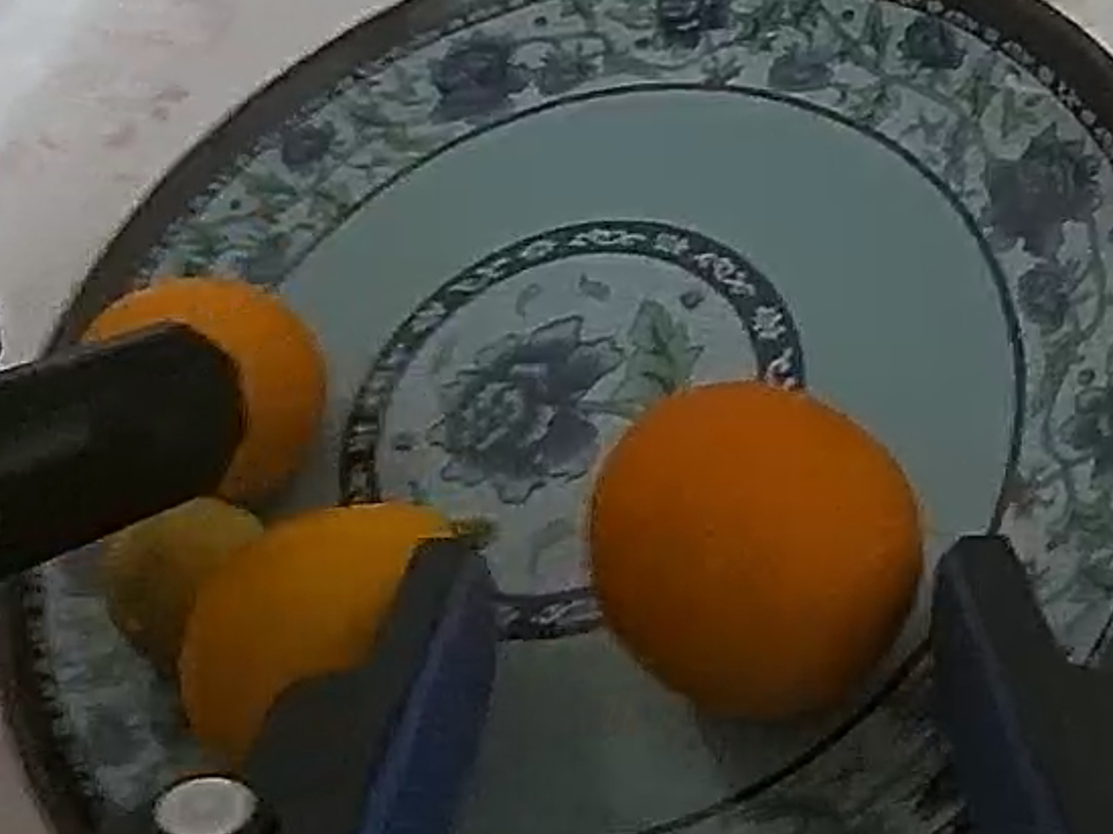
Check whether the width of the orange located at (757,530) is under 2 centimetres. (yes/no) no
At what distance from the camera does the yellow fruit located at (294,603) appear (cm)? approximately 12.7 centimetres
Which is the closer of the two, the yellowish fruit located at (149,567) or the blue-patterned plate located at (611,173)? the yellowish fruit
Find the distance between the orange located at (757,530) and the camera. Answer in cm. approximately 11.5 centimetres
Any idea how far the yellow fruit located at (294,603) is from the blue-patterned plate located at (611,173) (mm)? approximately 90 millimetres
